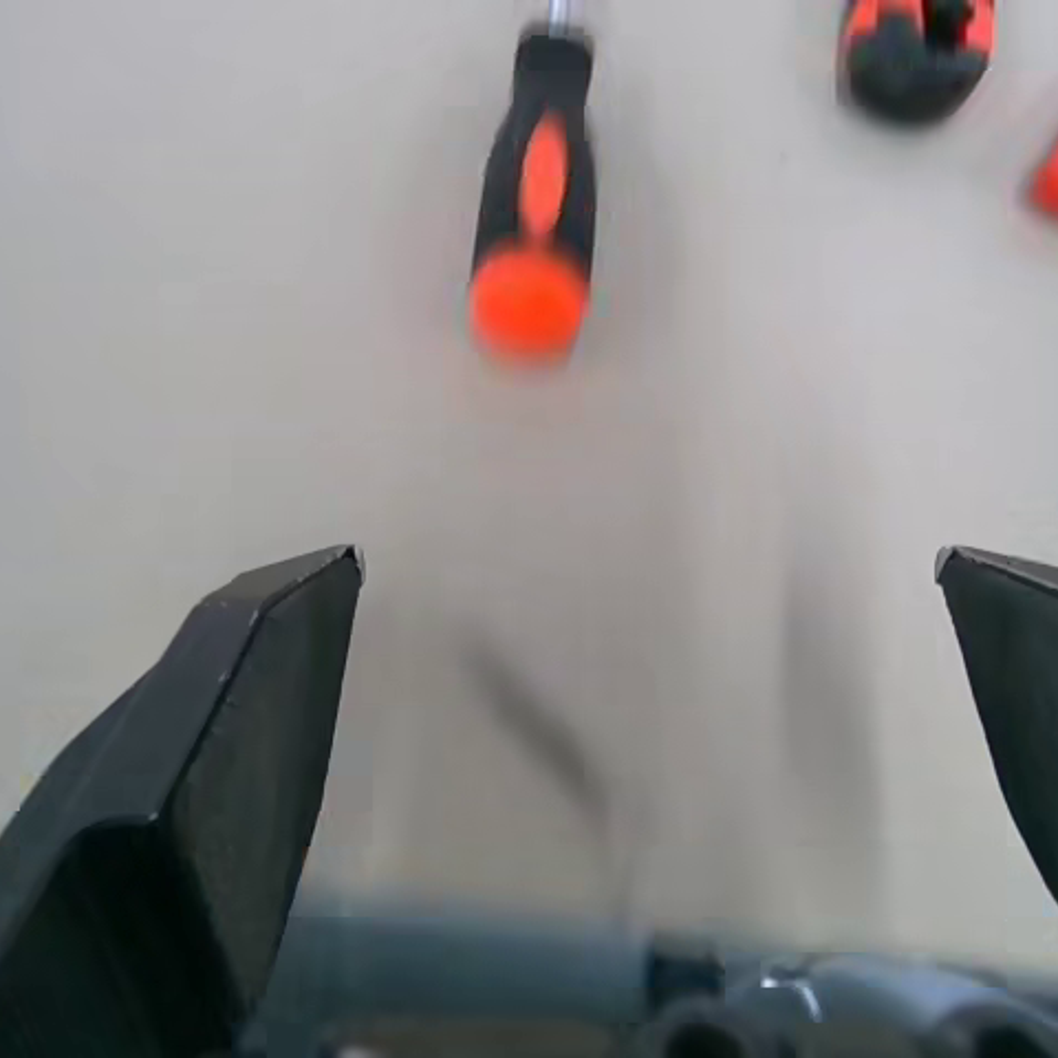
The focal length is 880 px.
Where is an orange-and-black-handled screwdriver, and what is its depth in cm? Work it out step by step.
Position in the image: (532, 258)
Edge pixels: (485, 177), (593, 185)
Size in pixels = √((593 − 485)² + (185 − 177)²) = 108 px
Actual size ≈ 2.1 cm
Depth = focal length × actual size ÷ size in pixels = 880 × 2.1 ÷ 108 = 17.1 cm
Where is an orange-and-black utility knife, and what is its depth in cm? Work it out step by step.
Position in the image: (915, 56)
Edge pixels: (840, 62), (988, 62)
Size in pixels = 988 − 840 = 148 px
Actual size ≈ 3.5 cm
Depth = focal length × actual size ÷ size in pixels = 880 × 3.5 ÷ 148 = 20.8 cm
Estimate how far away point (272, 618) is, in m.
0.075
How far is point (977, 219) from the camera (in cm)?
20.2
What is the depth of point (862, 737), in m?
0.145
